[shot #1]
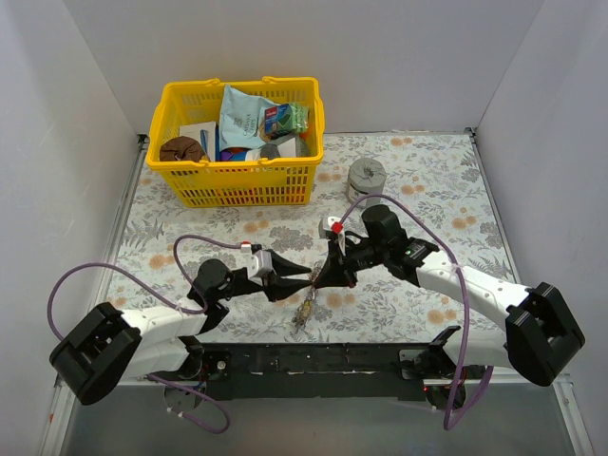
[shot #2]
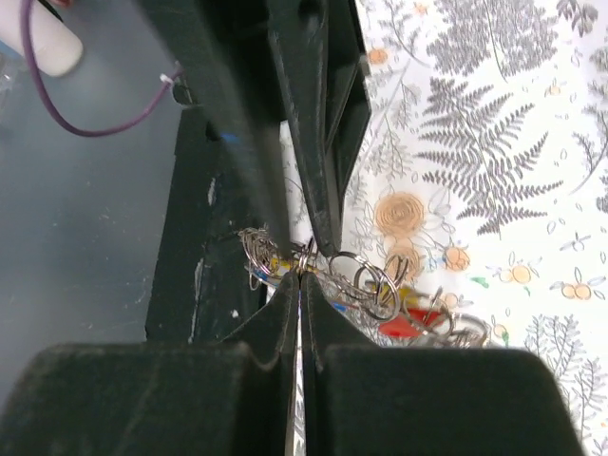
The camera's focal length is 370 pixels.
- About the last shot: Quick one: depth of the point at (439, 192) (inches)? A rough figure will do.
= 12
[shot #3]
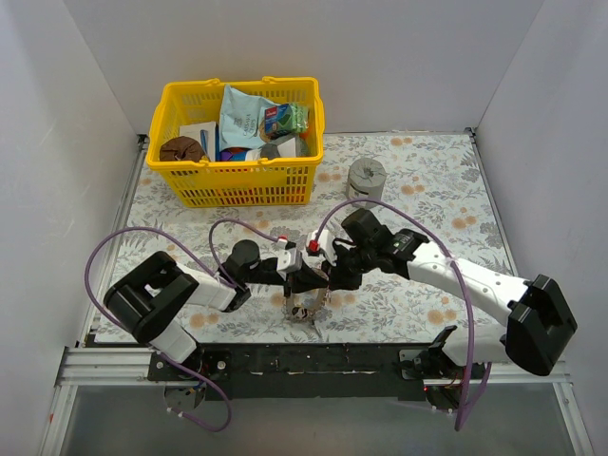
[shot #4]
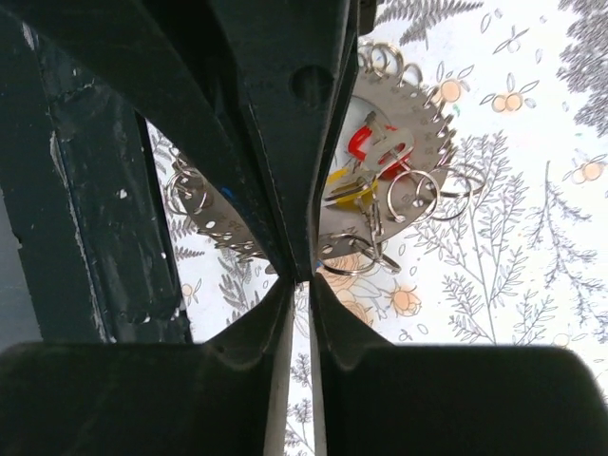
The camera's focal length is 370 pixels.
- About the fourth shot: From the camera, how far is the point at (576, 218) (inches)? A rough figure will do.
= 9
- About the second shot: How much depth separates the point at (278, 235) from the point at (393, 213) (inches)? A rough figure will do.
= 7
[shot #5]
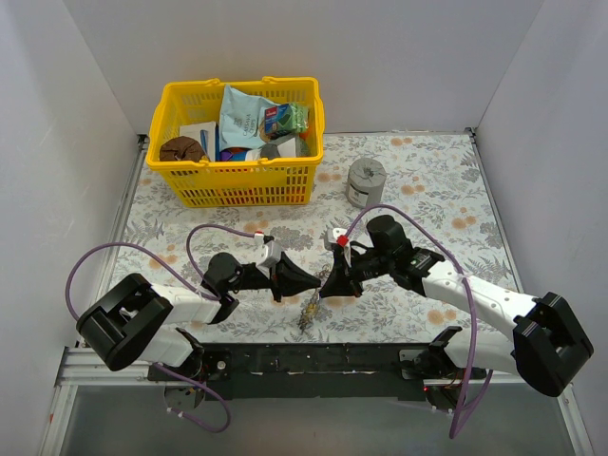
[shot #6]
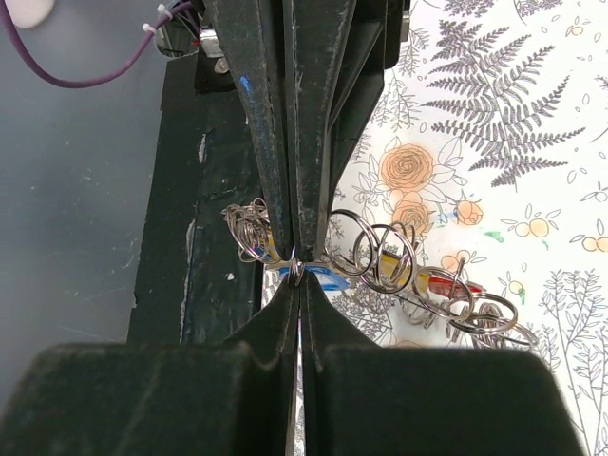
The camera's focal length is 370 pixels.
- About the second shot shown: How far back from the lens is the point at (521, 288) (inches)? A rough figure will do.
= 10
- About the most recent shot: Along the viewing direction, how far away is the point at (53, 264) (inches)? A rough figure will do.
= 15
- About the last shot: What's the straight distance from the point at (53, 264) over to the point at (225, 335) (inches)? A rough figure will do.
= 9
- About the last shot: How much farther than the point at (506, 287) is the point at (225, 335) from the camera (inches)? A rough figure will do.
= 2
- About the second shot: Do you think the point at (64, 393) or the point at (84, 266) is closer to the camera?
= point at (64, 393)
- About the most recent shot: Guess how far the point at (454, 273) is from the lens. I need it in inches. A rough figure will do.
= 10
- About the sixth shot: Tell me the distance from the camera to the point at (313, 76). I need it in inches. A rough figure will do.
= 4
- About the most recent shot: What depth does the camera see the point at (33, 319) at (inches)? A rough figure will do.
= 14
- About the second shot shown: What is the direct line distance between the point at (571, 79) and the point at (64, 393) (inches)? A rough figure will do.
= 15
